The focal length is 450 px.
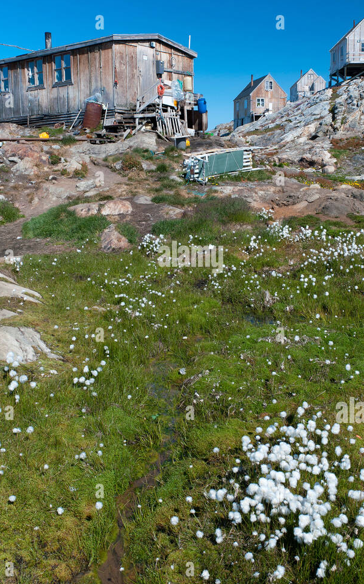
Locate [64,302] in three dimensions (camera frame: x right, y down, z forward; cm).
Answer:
(-268, 24, 1025)

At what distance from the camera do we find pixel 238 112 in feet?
250

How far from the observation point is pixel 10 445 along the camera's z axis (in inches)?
220

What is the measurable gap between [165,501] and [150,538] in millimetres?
466

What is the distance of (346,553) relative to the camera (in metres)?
4.00

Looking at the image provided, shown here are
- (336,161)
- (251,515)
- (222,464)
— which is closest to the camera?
(251,515)

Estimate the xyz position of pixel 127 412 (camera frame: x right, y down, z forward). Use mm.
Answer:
(-805, 1793, 6691)

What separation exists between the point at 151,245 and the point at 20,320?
6.33 m

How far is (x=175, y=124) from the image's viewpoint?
34.1 m

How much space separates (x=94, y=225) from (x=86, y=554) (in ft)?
42.0

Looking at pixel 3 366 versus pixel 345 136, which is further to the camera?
pixel 345 136

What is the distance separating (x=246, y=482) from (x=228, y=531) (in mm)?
646

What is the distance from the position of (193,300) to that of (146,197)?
966 cm

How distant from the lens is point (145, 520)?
15.9 feet

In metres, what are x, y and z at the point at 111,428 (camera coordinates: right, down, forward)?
(-0.98, 1.88, 6.22)

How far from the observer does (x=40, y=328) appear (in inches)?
334

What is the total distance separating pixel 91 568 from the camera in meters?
4.42

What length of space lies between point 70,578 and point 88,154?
82.2 ft

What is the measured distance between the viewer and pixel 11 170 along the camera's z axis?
74.5ft

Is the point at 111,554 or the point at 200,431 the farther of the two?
the point at 200,431

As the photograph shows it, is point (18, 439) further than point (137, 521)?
Yes

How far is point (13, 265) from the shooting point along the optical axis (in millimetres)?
12911

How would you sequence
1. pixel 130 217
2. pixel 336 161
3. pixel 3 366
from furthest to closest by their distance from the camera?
pixel 336 161
pixel 130 217
pixel 3 366
